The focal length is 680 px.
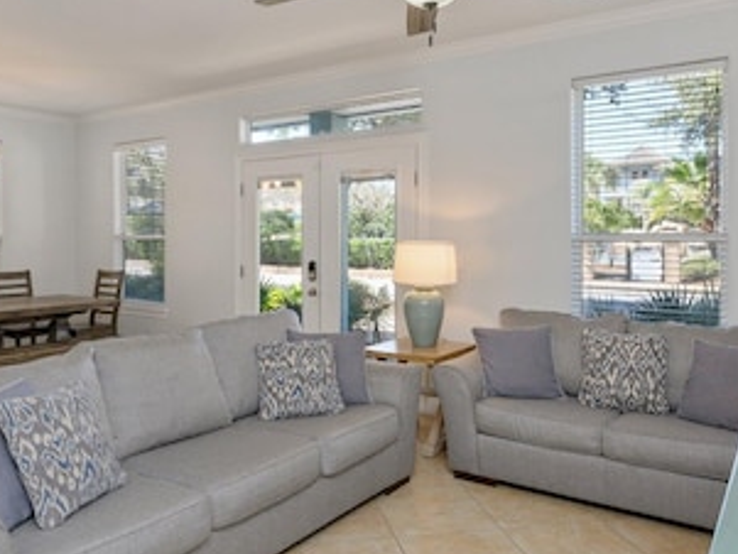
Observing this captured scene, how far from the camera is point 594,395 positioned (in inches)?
142

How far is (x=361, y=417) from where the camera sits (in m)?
3.30

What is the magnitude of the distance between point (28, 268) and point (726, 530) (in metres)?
7.03

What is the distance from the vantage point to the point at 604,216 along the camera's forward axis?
170 inches

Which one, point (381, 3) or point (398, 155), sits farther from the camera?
point (398, 155)

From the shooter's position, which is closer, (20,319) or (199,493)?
(199,493)

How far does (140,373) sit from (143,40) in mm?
2637

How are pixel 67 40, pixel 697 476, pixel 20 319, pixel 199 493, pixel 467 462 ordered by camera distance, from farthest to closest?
1. pixel 20 319
2. pixel 67 40
3. pixel 467 462
4. pixel 697 476
5. pixel 199 493

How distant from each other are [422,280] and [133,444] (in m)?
2.17

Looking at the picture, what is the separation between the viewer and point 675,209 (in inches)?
162

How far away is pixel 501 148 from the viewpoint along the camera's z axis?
4.60 m

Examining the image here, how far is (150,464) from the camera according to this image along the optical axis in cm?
265

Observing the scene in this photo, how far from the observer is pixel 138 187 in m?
6.86

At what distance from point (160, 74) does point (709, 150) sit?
4039 mm

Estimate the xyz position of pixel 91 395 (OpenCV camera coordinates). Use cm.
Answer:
(-108, 46, 260)

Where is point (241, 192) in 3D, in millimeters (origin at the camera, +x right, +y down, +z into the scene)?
(-1139, -758, 5941)

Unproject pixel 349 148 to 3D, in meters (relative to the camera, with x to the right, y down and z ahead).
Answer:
(-0.17, -1.02, 5.30)

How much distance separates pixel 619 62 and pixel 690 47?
387mm

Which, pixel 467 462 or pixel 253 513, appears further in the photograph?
pixel 467 462

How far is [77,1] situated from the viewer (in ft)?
12.2

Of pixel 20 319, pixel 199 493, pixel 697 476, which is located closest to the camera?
pixel 199 493

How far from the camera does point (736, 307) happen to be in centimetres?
395

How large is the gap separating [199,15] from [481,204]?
220 cm
